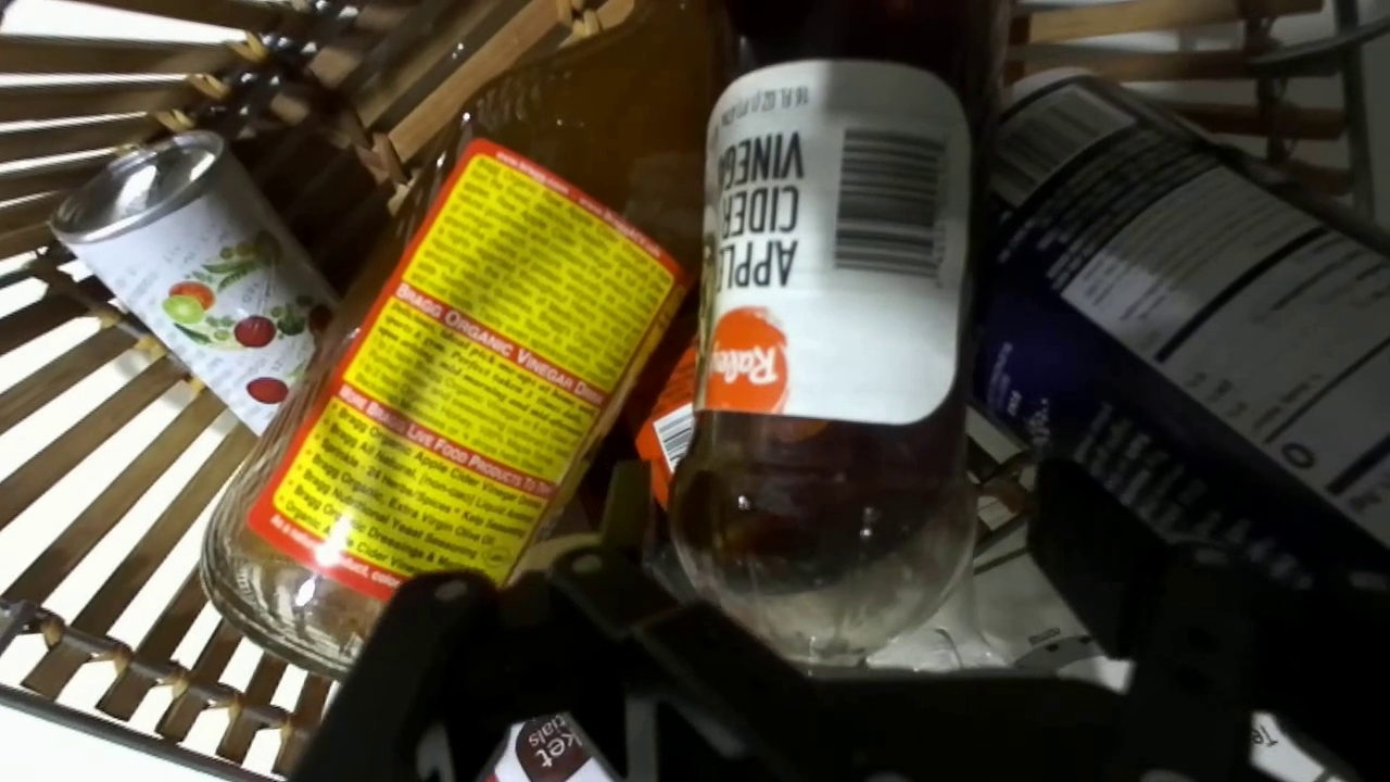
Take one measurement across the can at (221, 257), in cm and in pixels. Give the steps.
True span ≈ 3.9 cm
Opposite edges: (150, 329), (272, 208)
Span in pixels = √((272 − 150)² + (329 − 208)²) = 172 px
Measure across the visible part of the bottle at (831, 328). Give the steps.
True span ≈ 4.8 cm
Opposite edges: (705, 320), (965, 337)
Span in pixels = √((965 − 705)² + (337 − 320)²) = 261 px
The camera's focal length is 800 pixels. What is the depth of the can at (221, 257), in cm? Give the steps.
Distance = focal length × true span ÷ span in pixels = 800 × 3.9 ÷ 172 = 18.1 cm
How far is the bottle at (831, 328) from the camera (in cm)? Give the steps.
Distance = focal length × true span ÷ span in pixels = 800 × 4.8 ÷ 261 = 14.7 cm
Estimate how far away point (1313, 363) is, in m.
0.141
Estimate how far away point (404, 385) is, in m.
0.163
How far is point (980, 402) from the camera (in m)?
0.201
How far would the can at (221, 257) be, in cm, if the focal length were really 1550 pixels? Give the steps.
Distance = focal length × true span ÷ span in pixels = 1550 × 3.9 ÷ 172 = 35.1 cm
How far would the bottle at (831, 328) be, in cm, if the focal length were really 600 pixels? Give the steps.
Distance = focal length × true span ÷ span in pixels = 600 × 4.8 ÷ 261 = 11.0 cm
